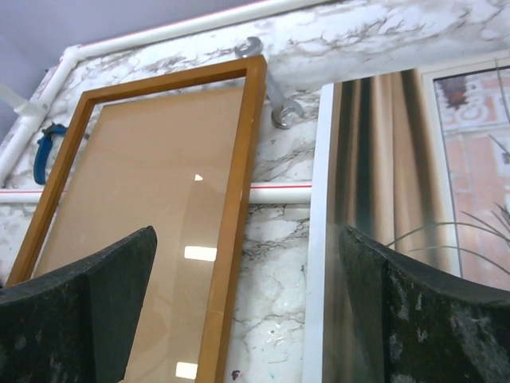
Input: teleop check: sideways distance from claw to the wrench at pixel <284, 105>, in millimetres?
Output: right by 44 millimetres
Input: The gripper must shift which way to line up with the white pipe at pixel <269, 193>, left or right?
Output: right
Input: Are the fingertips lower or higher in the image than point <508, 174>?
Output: lower
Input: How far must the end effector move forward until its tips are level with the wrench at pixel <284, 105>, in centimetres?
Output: 29.3 centimetres
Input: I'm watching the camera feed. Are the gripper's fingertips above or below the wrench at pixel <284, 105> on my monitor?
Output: below
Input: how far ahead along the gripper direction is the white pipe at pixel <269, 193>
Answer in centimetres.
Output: 14.6 centimetres
